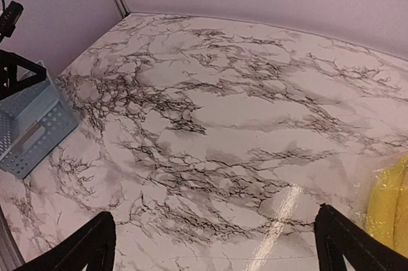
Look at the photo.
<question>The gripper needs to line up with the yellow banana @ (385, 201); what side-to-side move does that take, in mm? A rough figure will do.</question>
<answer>right: 208</answer>
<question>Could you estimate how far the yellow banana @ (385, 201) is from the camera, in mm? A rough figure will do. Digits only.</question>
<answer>211</answer>
